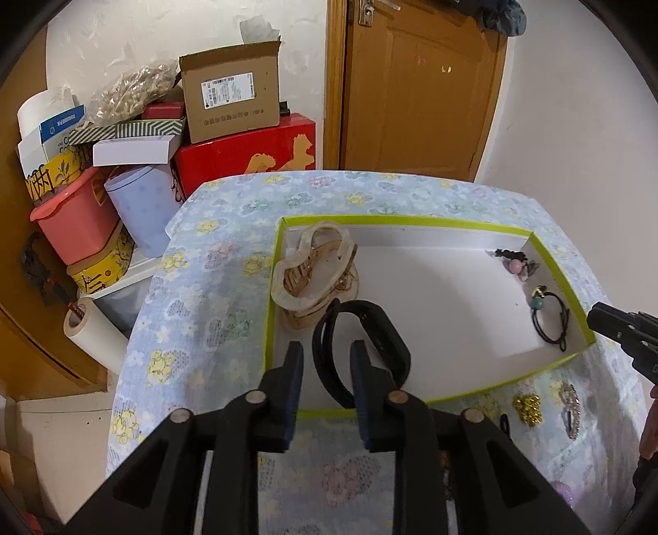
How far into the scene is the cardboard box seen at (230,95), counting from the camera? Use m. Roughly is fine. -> 0.46 m
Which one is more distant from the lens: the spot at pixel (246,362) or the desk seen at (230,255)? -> the desk seen at (230,255)
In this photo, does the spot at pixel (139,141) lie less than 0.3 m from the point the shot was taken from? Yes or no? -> no
